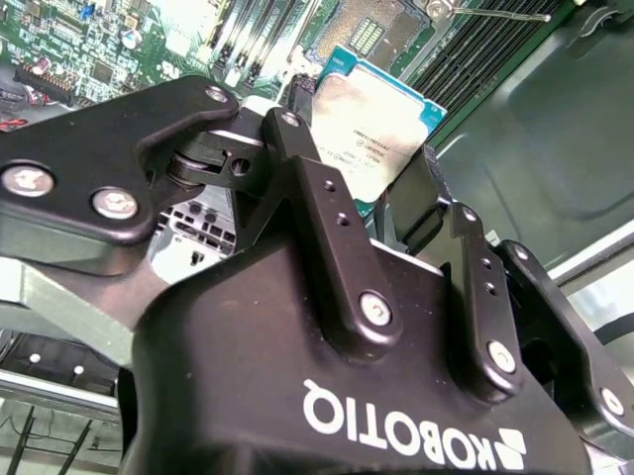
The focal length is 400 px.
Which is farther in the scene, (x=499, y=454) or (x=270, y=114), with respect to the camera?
(x=270, y=114)

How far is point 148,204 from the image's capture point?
0.06 metres

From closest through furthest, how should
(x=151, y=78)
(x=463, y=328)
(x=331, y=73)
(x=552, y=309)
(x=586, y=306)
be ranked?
1. (x=463, y=328)
2. (x=552, y=309)
3. (x=331, y=73)
4. (x=151, y=78)
5. (x=586, y=306)

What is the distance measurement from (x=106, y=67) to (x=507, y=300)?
276 mm

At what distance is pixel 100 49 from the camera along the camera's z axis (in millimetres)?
247

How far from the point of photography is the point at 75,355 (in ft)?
0.99

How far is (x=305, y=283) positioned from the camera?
6.7 cm

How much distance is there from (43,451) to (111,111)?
5.02 m

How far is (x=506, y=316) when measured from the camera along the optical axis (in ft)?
0.26

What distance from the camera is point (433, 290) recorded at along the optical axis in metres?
0.08

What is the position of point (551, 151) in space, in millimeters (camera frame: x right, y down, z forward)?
(122, -44, 203)

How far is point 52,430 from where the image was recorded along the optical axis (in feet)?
11.96

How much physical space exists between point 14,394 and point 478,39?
36.8 cm

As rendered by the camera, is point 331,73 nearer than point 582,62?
Yes

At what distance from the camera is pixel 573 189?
18.2cm

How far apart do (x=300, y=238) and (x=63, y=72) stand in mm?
270

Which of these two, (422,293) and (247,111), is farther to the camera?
(247,111)

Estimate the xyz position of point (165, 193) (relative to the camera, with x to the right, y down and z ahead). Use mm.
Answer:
(-35, -10, 93)

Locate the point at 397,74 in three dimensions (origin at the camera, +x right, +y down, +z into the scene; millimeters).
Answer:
(52, -104, 251)

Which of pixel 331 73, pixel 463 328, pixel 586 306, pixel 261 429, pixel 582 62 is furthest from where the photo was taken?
pixel 586 306

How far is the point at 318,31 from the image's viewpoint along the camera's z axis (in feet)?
0.77

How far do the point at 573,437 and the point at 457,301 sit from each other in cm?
3.2

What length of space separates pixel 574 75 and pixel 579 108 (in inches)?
1.01
